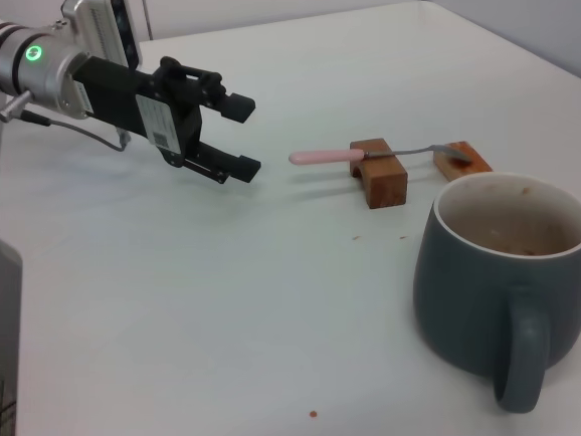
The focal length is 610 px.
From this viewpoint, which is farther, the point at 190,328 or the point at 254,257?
the point at 254,257

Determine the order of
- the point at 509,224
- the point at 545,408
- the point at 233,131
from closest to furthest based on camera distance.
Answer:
the point at 545,408
the point at 509,224
the point at 233,131

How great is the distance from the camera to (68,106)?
45.9 centimetres

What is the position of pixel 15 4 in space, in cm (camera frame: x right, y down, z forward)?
(-35.0, -27.2, 78.3)

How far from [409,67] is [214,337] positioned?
0.462 metres

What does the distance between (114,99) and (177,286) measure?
0.469 feet

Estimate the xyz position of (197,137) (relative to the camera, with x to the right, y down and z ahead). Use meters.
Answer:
(-0.071, -0.062, 0.466)

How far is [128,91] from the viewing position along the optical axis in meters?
0.428

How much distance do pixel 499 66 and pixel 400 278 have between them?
39.9 centimetres

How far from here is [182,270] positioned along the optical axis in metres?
0.427

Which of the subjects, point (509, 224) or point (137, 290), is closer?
point (509, 224)

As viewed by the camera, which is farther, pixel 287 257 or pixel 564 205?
pixel 287 257

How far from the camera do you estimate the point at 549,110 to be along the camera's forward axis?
607 millimetres

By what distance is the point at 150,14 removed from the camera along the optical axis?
82.9 centimetres

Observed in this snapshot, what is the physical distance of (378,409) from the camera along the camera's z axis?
32.5 centimetres

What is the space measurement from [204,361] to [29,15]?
62.7 cm

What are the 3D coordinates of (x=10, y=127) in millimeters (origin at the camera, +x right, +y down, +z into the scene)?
(-286, -93, 627)

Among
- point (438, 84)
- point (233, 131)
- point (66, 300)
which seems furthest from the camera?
point (438, 84)

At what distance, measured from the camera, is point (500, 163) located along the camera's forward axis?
0.528m

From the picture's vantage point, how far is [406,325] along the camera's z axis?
37.4 centimetres

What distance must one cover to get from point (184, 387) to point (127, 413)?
3.3 cm

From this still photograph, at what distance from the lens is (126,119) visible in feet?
1.470

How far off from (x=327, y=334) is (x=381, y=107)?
0.325 meters
